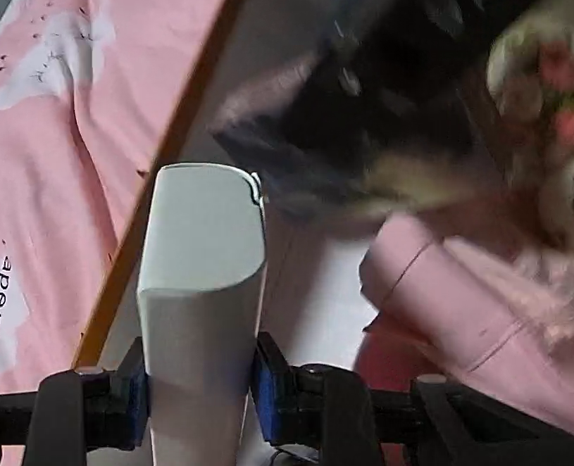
> Tell me the distance from the viewpoint to point [120, 298].
I'd say 21.6 cm.
> Tell me the distance from the viewpoint to point [527, 338].
I'd say 13.0 cm.
> Tell me the distance from the viewpoint to point [98, 91].
I'd say 51.5 cm.
